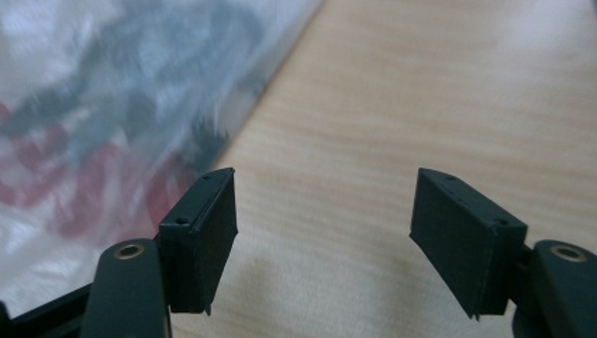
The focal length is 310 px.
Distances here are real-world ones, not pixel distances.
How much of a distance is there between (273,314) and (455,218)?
0.345ft

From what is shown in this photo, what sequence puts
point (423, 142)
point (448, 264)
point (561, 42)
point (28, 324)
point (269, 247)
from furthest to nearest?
point (561, 42) > point (423, 142) > point (269, 247) > point (448, 264) > point (28, 324)

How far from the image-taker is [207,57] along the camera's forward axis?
222 mm

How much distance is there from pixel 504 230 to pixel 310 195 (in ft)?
0.378

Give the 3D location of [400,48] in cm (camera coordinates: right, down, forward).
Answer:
(7.5, -8.8, 22.3)

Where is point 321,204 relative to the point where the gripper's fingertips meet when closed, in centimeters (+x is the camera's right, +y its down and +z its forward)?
(0.5, 1.4, 6.1)

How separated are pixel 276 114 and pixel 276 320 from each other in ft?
0.402

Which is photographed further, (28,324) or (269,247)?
(269,247)

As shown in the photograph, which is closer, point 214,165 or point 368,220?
point 368,220

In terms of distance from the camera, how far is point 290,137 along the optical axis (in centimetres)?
19.5

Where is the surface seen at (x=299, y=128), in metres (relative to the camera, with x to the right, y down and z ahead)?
(0.001, -0.026, 0.197)

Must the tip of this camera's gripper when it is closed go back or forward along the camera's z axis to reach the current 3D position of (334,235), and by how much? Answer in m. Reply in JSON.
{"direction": "forward", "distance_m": 0.052}

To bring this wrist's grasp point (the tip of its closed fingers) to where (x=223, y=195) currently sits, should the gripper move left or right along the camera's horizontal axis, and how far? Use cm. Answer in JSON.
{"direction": "left", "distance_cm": 3.0}

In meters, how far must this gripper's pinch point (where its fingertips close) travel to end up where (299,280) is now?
0.067

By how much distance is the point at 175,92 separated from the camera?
210 mm

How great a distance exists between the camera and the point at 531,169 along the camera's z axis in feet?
0.568

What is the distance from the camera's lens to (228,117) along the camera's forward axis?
0.201 meters

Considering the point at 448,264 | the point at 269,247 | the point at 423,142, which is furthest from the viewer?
the point at 423,142

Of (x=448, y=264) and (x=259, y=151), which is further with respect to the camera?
(x=259, y=151)

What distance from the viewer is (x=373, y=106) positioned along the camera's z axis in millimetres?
201

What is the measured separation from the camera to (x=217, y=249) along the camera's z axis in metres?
0.084

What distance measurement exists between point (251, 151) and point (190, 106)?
2.12 inches

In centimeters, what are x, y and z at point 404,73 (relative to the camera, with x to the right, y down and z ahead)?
(7.4, -6.6, 21.1)

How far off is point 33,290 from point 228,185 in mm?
141

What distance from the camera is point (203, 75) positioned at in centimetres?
21.5

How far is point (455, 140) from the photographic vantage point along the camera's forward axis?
18.5 centimetres

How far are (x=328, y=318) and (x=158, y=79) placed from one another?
189 millimetres
